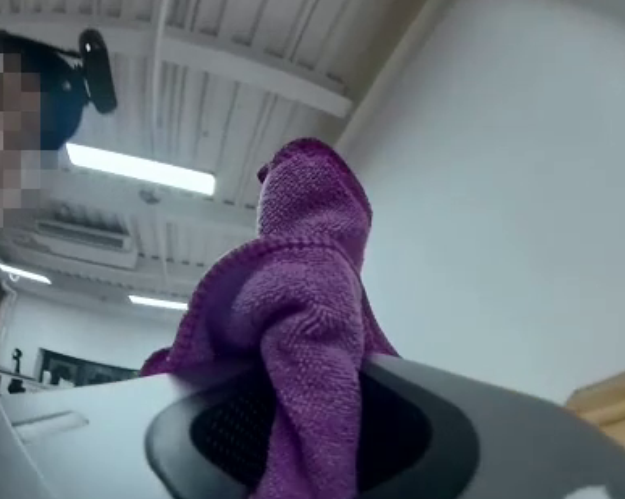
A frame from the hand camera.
Question: Depth estimate for the spot at pixel x=183, y=105, please. Measure in meters. A rough figure will do.
Answer: 1.5

Question: The spot at pixel x=184, y=283 is how far from the camera, in meters? A rough figure will do.
Answer: 3.6

Question: Find the distance between the spot at pixel x=186, y=217 and the spot at pixel x=225, y=236. Measure in meters. A rough figure will do.
Answer: 0.7

Question: Checking: how far is the spot at pixel x=186, y=217 from my camera right now, in meters? A rough figure will do.
Answer: 2.3

Question: depth from camera for the spot at pixel x=225, y=236
Measure in meters. A rough figure will do.
Answer: 2.9

Question: How much farther into the scene does the spot at pixel x=176, y=120 lie than the spot at pixel x=286, y=33, in meters? A rough figure will do.
Answer: 0.4

